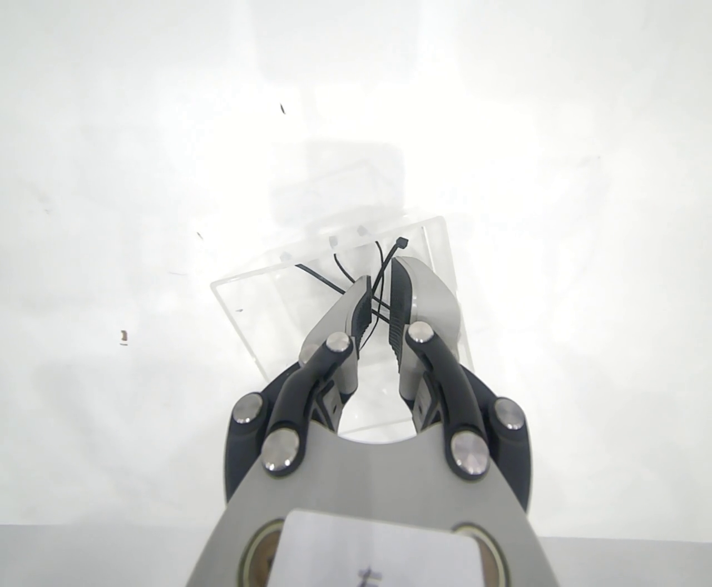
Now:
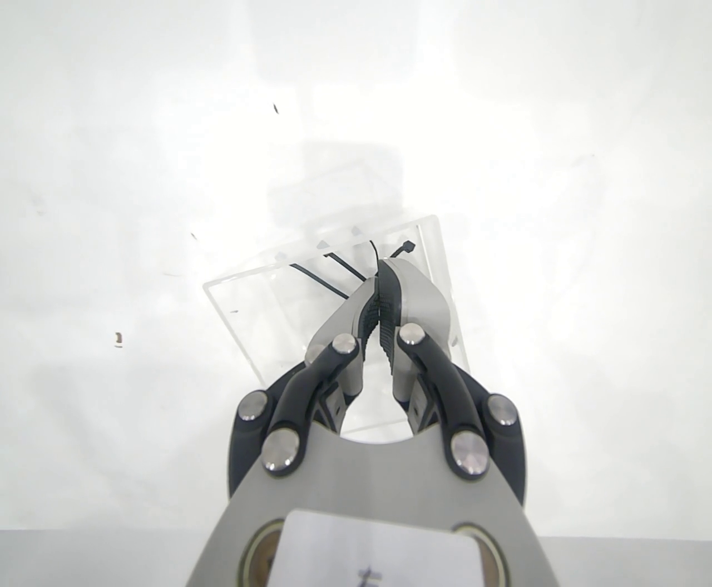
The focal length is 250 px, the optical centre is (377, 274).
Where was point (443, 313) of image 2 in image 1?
[451, 312]
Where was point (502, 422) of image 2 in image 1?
[508, 426]
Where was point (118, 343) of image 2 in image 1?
[123, 341]
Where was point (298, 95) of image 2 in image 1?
[303, 94]
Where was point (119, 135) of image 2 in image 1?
[124, 134]
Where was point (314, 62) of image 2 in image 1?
[320, 61]
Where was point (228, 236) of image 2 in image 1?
[232, 235]
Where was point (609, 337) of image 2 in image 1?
[612, 338]
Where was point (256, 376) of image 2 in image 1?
[261, 374]
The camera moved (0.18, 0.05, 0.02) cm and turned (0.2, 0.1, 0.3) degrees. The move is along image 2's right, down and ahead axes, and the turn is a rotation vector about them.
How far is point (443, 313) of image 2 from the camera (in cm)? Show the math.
Match in image 1: (451, 312)
Lens distortion: small
Corrected for the turn = (451, 312) rotated by (-0.2, -0.1, -0.3) degrees = (451, 312)
Shift in x = 451 - 443 = 8 px, too small to triangulate
Estimated depth ≈ 9.5 cm
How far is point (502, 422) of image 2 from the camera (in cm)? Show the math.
Match in image 1: (508, 426)
Lens distortion: small
Corrected for the turn = (508, 426) rotated by (-0.2, -0.1, -0.3) degrees = (509, 426)
Shift in x = 509 - 502 = 7 px, too small to triangulate
Estimated depth ≈ 6.5 cm
